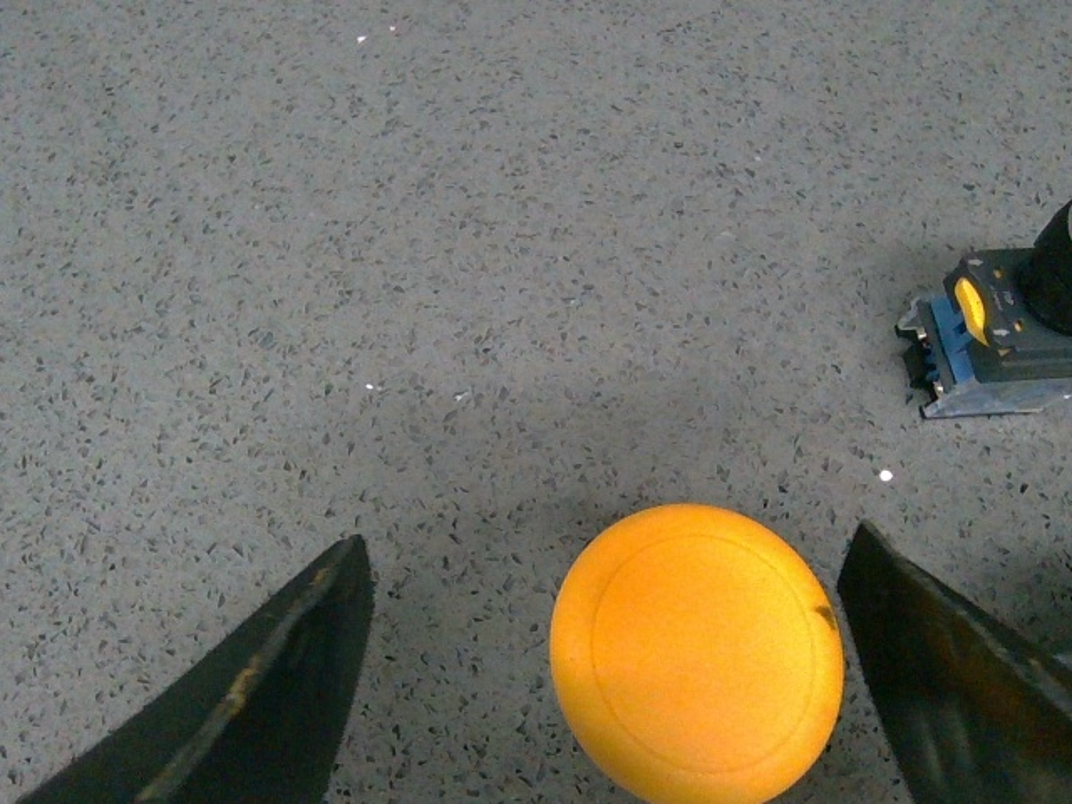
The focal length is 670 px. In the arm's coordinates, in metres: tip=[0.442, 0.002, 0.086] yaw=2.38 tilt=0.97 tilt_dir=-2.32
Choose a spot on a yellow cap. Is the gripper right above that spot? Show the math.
Yellow cap: at (697, 665)
Spot straight below the gripper: (603, 533)
Error right in the picture ≈ 0.010 m
Error up in the picture ≈ -0.021 m
Picture right, in the arm's axes = (cos(yaw), sin(yaw)) = (cos(2.38), sin(2.38)) = (-0.724, 0.690)
Picture up, in the arm's axes = (-sin(yaw), cos(yaw)) = (-0.690, -0.724)
Move = error right × picture right + error up × picture up = 0.010 × (-0.724, 0.690) + (-0.021) × (-0.690, -0.724) = (0.007, 0.022) m
Goal = tip + move = (0.442, 0.002) + (0.007, 0.022) = (0.449, 0.024) m
Distance to move = √(0.007² + 0.022²) = 0.023 m
Lined up (within 0.02 m)? 0.023 ≥ 0.02, so no
